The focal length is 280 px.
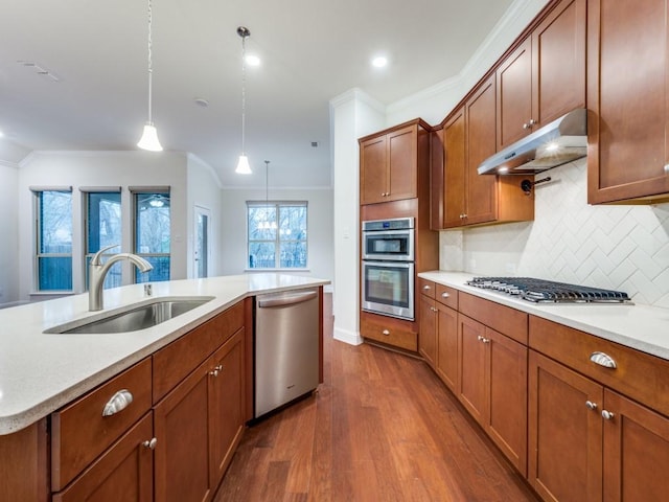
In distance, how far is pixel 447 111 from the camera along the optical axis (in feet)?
10.5

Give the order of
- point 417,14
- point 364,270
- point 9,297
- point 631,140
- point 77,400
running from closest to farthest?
1. point 77,400
2. point 631,140
3. point 417,14
4. point 364,270
5. point 9,297

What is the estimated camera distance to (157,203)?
18.2 feet

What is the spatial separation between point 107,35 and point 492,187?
355cm

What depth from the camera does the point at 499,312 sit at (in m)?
1.48

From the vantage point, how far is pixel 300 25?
2.37 m

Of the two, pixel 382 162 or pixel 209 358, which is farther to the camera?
pixel 382 162

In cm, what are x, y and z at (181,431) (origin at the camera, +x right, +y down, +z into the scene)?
(-53, 63, 97)

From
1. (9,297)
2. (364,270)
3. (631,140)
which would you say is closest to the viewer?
(631,140)

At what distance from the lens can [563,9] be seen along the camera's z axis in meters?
1.41

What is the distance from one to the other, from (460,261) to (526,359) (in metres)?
1.81

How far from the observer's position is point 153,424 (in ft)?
2.66

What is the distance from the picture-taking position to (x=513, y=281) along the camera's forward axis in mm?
1761

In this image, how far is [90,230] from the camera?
550 cm

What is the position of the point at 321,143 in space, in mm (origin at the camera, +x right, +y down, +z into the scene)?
(-239, -1961, 5098)

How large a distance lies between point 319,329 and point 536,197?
189 cm

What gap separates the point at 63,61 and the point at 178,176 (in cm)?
265

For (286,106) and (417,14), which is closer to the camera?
(417,14)

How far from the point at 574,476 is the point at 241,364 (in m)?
1.55

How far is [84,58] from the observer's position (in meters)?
2.79

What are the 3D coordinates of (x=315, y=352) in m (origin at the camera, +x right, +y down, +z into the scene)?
(-0.15, 0.78, 2.13)

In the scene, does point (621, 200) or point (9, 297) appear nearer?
point (621, 200)

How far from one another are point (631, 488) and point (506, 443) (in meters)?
0.62
